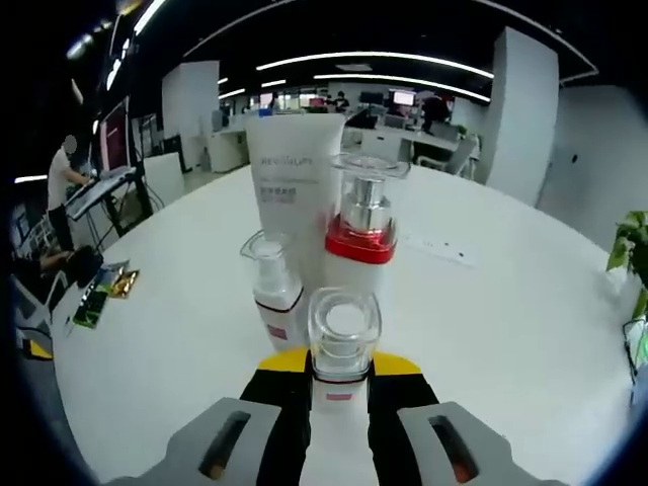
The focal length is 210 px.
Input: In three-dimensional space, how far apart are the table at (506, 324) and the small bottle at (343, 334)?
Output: 258 millimeters or so.
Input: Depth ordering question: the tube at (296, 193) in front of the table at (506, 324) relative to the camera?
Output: yes
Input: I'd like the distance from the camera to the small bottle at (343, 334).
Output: Roughly 76 millimeters from the viewpoint.
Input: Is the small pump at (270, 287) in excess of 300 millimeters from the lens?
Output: no
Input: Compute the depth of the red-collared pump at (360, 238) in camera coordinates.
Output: Approximately 105 millimeters.
